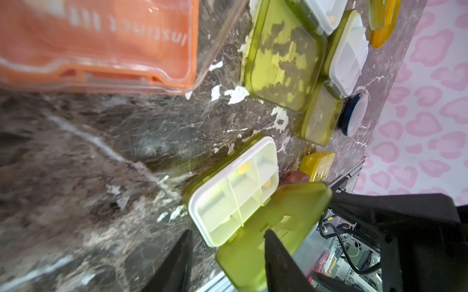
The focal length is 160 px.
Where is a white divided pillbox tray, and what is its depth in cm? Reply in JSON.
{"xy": [226, 200], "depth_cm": 12.8}
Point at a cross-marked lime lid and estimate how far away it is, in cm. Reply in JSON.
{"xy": [286, 52], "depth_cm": 14.3}
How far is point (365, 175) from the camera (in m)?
0.66
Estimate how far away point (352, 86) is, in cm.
23.5
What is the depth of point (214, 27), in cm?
9.8
